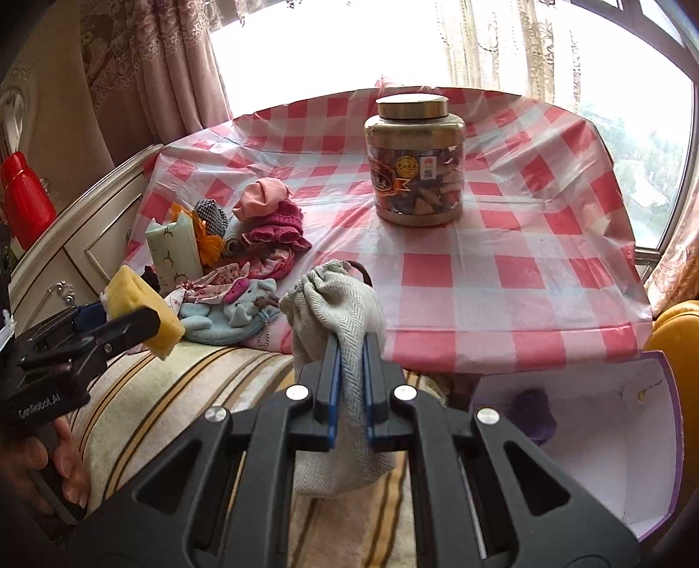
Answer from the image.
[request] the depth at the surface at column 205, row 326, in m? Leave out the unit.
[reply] 0.243
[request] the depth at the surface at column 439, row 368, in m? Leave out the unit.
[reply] 0.214
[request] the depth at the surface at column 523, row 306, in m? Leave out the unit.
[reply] 0.235
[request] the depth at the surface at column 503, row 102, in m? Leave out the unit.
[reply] 0.483
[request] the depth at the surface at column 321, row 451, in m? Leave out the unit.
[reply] 0.066
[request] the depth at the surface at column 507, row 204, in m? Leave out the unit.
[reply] 0.375
